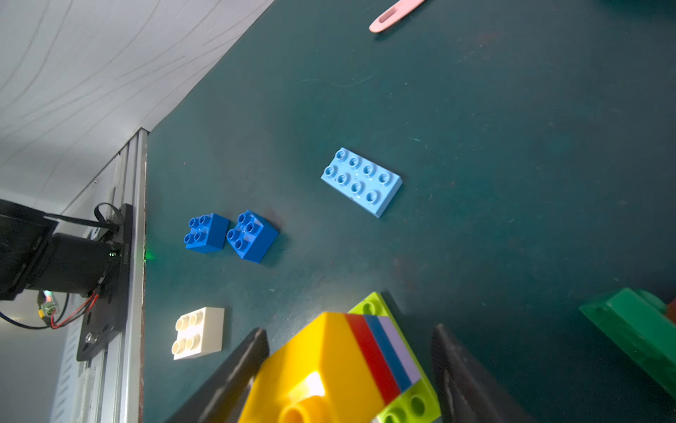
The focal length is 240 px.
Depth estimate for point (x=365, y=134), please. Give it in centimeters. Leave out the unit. 22.2
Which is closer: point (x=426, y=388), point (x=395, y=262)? point (x=426, y=388)
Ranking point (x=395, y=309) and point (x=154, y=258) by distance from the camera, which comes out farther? point (x=154, y=258)
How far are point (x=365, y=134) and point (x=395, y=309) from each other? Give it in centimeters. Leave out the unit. 14.4
